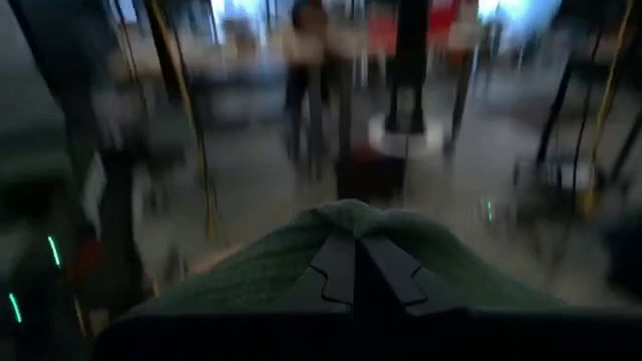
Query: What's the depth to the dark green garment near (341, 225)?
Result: roughly 0.10 m
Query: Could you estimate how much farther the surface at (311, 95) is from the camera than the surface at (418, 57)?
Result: roughly 0.77 m
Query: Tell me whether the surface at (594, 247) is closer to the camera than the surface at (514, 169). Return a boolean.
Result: true
